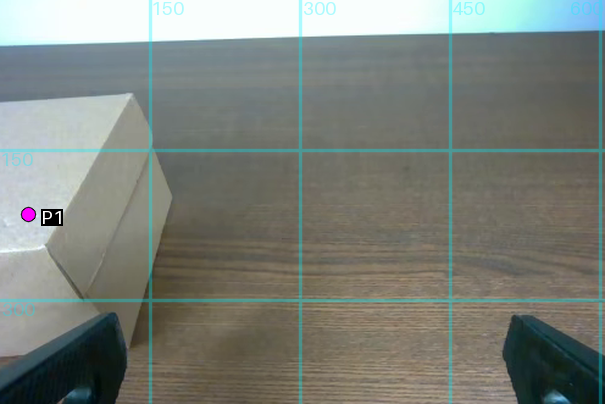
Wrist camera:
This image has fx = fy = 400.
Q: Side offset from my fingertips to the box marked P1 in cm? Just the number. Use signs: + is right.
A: -13.6
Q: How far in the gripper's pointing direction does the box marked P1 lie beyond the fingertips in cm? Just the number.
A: 9.0
